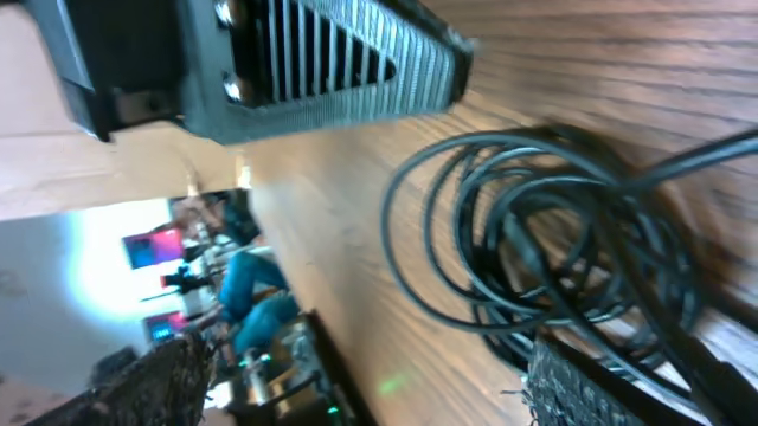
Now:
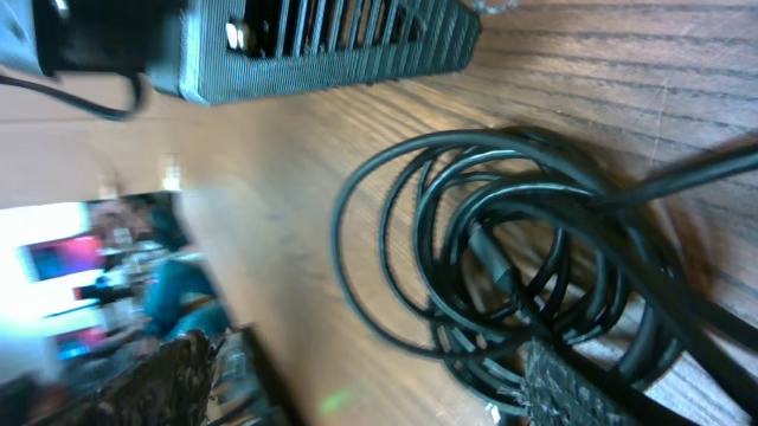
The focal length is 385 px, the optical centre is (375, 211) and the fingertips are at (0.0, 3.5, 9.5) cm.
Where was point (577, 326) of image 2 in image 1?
[598, 305]
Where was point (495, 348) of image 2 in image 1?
[527, 323]
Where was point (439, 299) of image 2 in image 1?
[479, 281]
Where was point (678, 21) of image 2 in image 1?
[688, 27]
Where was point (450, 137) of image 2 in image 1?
[481, 137]
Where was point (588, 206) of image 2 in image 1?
[599, 195]
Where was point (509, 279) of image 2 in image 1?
[540, 263]
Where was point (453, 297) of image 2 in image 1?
[490, 279]
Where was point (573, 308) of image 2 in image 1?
[597, 288]
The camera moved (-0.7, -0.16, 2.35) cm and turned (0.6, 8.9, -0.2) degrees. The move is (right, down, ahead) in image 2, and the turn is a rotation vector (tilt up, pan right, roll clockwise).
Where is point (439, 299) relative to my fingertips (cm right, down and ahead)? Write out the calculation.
Match in image 1: (479, 281)
Lens distortion: small
Without the rotation = (479, 281) rotated by (-0.6, -8.9, 0.2) degrees = (417, 283)
Disparity in x = 417 - 439 = -22 px
Pixels from centre = 417 - 375 = 42 px
Depth = (focal length × move right - pixels from centre × move ahead) / disparity = (385 × (-0.7) - 42 × 2.35) / (-22) = (-269.5 - 98.7) / (-22) = -368.2 / (-22) = 16.7 cm
Right of the camera = (x - centre x) × depth / focal length = (439 - 375) × 16.7 / 385 = 2.8 cm
Down from the camera = (y - centre y) × depth / focal length = (299 - 211) × 16.7 / 385 = 3.8 cm
Offset = (right, down, depth) - fingertips = (2.8, 3.8, 16.7) - (0.0, 3.5, 9.5) = (2.8, 0.3, 7.2) cm
Between the fingers? no
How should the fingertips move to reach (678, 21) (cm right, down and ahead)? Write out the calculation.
Match in image 1: (688, 27)
Lens distortion: small
Without the rotation = (688, 27) rotated by (-0.6, -8.9, 0.2) degrees = (599, 51)
Disparity in x = 599 - 678 = -79 px
Pixels from centre = 599 - 375 = 224 px
Depth = (focal length × move right - pixels from centre × move ahead) / disparity = (385 × (-0.7) - 224 × 2.35) / (-79) = (-269.5 - 526.4) / (-79) = -795.9 / (-79) = 10.1 cm
Right of the camera = (x - centre x) × depth / focal length = (678 - 375) × 10.1 / 385 = 7.9 cm
Down from the camera = (y - centre y) × depth / focal length = (21 - 211) × 10.1 / 385 = -5.0 cm
Offset = (right, down, depth) - fingertips = (7.9, -5.0, 10.1) - (0.0, 3.5, 9.5) = (7.9, -8.5, 0.6) cm
Between the fingers? no
